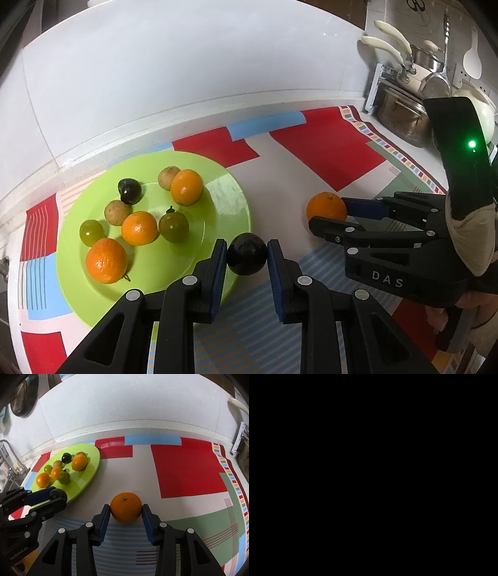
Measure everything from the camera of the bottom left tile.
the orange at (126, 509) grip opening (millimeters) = 38
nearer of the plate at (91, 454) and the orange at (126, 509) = orange
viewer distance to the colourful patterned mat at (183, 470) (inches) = 6.7
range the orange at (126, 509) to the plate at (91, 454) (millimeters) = 159
